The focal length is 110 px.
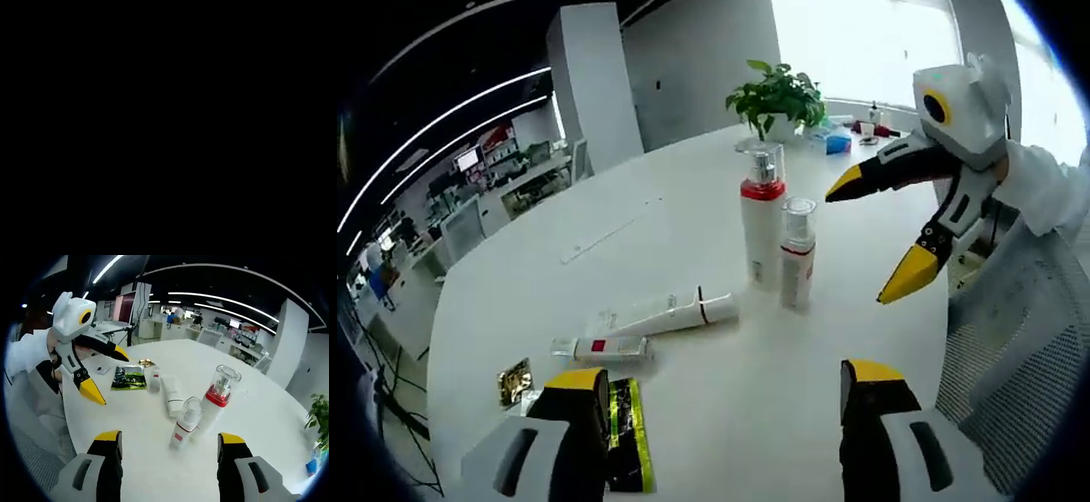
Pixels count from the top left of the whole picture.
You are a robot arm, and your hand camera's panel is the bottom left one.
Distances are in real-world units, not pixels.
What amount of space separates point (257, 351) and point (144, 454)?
397.0 centimetres

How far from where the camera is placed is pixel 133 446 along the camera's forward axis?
18.4 centimetres

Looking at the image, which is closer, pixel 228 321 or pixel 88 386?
pixel 88 386

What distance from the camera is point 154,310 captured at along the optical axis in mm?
4701

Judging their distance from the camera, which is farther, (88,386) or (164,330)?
(164,330)

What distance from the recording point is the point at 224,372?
0.454ft

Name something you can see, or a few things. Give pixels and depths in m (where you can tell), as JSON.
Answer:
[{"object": "clear cap", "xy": [185, 422]}, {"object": "long white tube", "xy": [171, 391], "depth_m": 0.301}, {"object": "small gold packet", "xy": [145, 363], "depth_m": 0.476}, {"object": "red label", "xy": [155, 378], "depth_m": 0.343}, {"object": "red collar", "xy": [216, 400], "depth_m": 0.147}]

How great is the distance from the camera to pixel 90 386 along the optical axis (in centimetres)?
12.7

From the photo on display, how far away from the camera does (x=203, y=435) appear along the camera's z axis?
195 millimetres

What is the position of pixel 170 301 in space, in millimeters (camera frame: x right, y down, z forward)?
(-31, -4235, 4433)

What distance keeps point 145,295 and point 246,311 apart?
4650mm

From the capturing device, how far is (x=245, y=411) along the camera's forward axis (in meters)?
0.316

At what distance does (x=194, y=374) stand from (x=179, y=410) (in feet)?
0.835

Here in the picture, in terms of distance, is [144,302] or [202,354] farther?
[144,302]

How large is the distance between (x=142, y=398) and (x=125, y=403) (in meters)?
0.053

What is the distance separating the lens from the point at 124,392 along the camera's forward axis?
1.004 feet

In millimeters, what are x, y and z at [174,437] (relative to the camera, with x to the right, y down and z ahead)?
(5, 95, 176)

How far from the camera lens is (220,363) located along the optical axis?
672 mm
